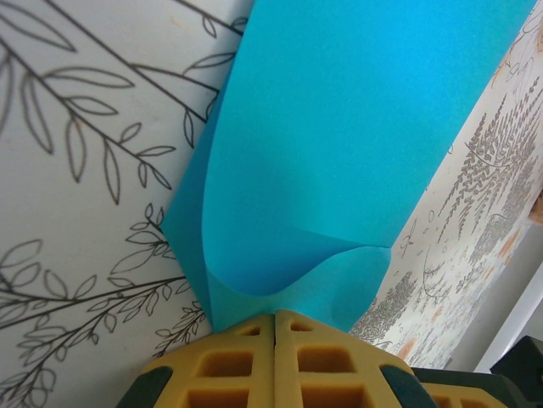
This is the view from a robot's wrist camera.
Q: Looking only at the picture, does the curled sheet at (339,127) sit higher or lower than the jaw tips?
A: Higher.
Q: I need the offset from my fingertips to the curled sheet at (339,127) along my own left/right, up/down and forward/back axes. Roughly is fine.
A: 1 cm right; 5 cm up; 1 cm forward.
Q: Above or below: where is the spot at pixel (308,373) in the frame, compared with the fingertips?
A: Below.
